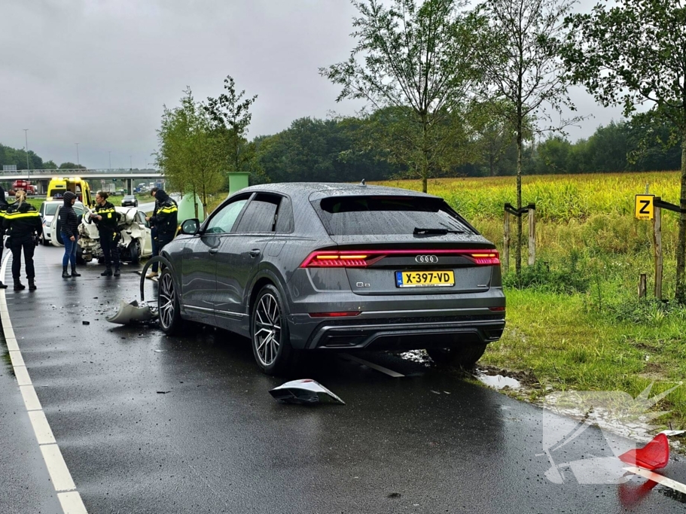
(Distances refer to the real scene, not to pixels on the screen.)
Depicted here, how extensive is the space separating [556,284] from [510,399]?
643 cm

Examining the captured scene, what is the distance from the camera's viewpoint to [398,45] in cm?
1663

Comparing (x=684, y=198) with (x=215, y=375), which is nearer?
(x=215, y=375)

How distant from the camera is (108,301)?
13.1 m

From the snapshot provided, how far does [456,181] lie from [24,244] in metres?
24.2

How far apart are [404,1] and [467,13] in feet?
4.30

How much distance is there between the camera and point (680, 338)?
27.3ft

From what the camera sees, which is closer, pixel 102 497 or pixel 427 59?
pixel 102 497

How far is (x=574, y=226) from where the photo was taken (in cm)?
2066

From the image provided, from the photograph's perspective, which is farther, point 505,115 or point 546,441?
point 505,115

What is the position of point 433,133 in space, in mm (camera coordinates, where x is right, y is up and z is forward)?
(1942, 2656, 17206)

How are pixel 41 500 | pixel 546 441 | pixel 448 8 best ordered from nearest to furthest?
pixel 41 500 → pixel 546 441 → pixel 448 8

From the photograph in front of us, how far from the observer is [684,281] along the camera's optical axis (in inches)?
394

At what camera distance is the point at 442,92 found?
16.9 metres

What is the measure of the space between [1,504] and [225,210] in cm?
498

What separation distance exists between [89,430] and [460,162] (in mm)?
13306

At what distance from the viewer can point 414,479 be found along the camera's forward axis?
4.48 meters

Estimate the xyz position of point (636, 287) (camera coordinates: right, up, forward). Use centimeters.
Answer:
(429, -45, 1174)

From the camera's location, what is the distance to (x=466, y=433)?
5.43 meters

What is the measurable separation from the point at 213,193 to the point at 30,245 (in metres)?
21.6

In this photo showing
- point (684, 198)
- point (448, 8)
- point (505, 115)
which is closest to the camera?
point (684, 198)

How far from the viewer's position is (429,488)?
14.2 ft

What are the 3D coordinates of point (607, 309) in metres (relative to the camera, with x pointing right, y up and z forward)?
(3.27, -0.65, 9.95)
